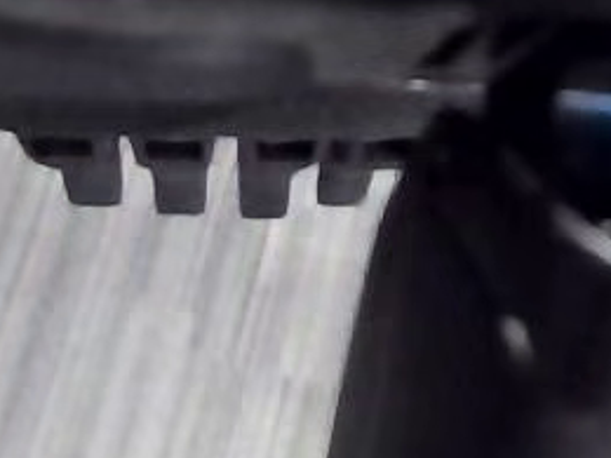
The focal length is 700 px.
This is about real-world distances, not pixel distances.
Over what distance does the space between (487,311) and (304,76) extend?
2.3 centimetres

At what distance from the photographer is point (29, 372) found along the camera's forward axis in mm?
672

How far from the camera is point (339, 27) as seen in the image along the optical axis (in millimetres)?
50

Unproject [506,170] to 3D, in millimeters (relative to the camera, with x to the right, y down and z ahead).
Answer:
(14, -4, 50)

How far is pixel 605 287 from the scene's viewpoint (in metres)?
0.045

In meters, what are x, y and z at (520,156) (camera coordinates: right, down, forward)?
(0.015, -0.005, 0.050)

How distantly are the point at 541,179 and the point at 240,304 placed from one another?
0.809m

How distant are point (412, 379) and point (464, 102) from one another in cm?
2.3

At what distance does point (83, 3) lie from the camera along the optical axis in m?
0.047

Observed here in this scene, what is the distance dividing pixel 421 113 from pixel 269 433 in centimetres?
86.6

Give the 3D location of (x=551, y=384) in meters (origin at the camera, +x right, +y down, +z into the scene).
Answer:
(0.016, 0.010, 0.047)

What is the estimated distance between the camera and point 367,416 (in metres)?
0.061

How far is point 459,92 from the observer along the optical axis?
58 millimetres

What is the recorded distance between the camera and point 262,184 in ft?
0.409

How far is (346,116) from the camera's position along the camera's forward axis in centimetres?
7.4

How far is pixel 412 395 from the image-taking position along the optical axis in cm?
5.6
